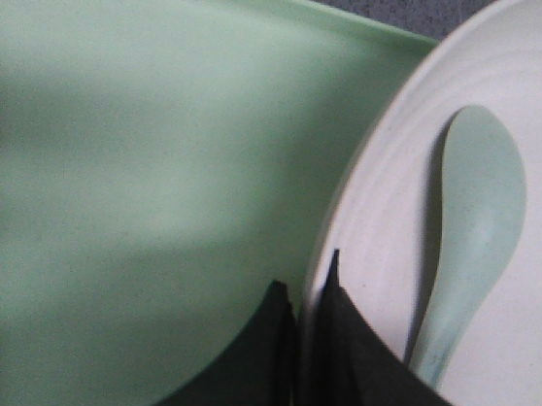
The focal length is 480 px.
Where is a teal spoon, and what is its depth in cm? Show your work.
Position in the image: (484, 188)
Edge pixels: (457, 341), (494, 116)
Size in pixels = sqrt((494 - 457)^2 + (341 - 116)^2) = 228 px
Actual size ≈ 8.6 cm
Depth = focal length * actual size / size in pixels = 480 * 8.6 / 228 = 18.1 cm
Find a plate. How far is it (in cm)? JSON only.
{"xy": [540, 62], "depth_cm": 17.7}
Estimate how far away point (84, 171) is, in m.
0.145
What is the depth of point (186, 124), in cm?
16.7
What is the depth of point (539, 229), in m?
0.199
